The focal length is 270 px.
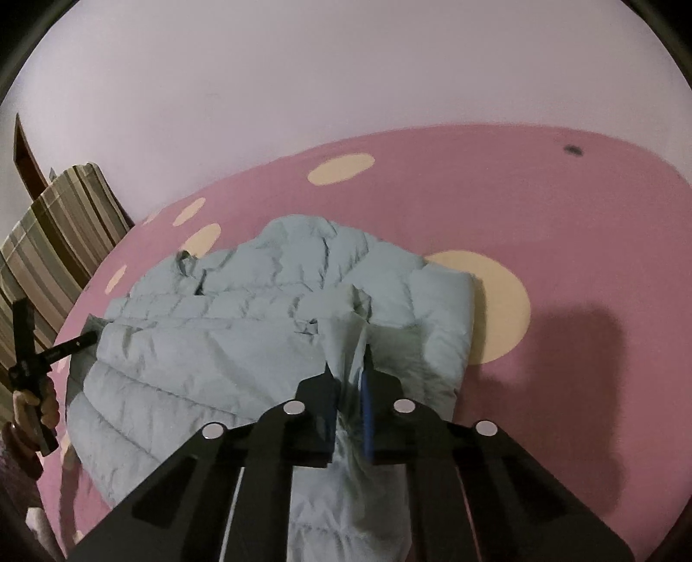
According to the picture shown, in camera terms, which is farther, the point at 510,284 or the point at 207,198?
the point at 207,198

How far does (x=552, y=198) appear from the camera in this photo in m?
0.22

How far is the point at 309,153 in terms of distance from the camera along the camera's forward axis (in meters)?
0.51

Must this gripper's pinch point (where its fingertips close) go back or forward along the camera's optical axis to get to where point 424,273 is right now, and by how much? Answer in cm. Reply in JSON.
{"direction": "forward", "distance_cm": 5.2}

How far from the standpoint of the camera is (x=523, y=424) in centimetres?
11.4

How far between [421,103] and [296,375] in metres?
0.48

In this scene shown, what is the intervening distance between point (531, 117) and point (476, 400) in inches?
19.89

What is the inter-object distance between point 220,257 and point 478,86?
495mm

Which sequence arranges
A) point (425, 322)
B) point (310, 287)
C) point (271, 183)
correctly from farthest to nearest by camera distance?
point (271, 183) → point (310, 287) → point (425, 322)

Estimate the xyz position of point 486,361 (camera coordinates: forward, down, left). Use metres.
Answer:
(0.148, 0.046, -0.088)

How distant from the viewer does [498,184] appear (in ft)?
0.86

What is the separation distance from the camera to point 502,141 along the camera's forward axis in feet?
1.10

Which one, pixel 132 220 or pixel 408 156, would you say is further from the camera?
pixel 132 220

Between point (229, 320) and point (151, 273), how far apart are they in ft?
0.78

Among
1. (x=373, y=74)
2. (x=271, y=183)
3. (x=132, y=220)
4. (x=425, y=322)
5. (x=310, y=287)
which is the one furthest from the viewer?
(x=132, y=220)

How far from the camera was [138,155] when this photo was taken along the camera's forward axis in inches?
22.54

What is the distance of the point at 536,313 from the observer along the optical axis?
154mm

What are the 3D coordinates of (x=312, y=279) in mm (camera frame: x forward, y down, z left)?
(224, -8, 30)

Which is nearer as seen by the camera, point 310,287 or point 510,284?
point 510,284

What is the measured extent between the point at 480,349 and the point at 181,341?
236 millimetres

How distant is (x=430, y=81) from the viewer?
1.119ft

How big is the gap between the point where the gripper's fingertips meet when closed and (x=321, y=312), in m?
0.06

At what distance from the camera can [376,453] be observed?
0.07 m

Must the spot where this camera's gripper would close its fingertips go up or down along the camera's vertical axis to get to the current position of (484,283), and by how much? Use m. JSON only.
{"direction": "up", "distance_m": 0.040}

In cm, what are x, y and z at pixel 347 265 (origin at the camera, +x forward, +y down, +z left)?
(21.6, -1.9, 0.0)

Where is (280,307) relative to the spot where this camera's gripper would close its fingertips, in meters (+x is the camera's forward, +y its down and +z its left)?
(0.073, -0.022, 0.053)

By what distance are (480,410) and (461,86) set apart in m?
0.48
